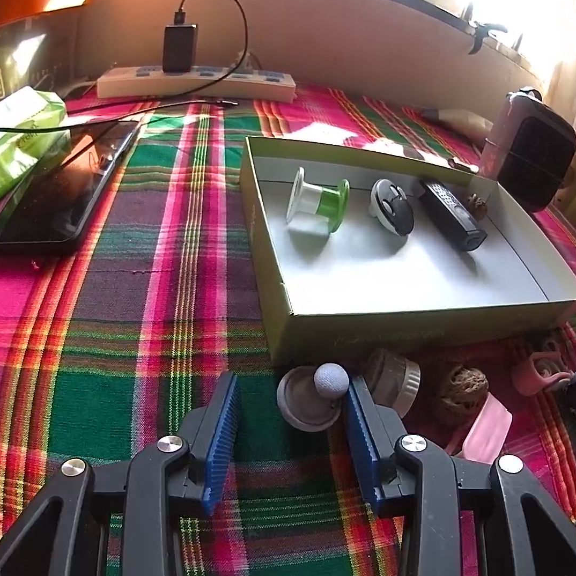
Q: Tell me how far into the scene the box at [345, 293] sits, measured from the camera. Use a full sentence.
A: The camera sees the box at [345, 293] at a depth of 0.172 metres.
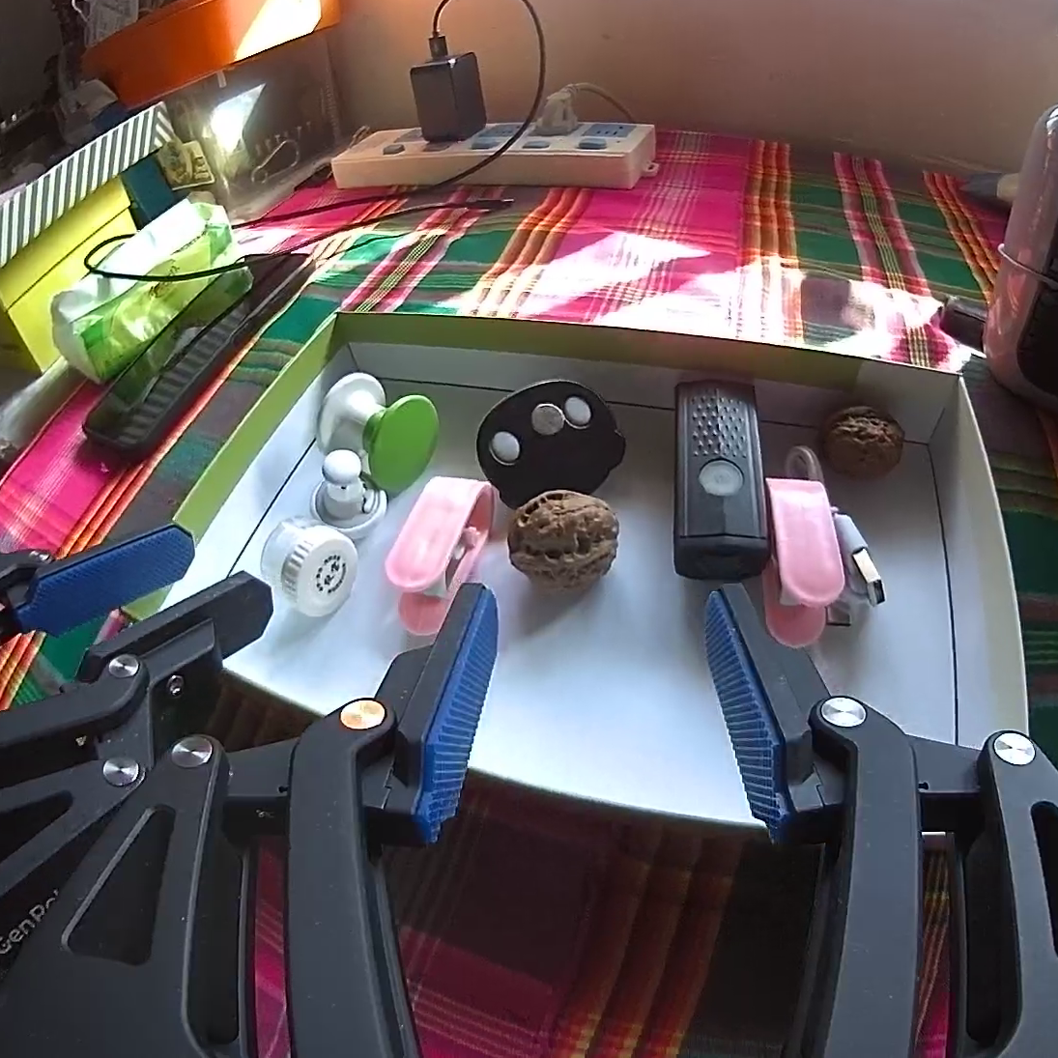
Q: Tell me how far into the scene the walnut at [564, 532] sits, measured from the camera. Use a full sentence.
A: The camera sees the walnut at [564, 532] at a depth of 0.157 metres.
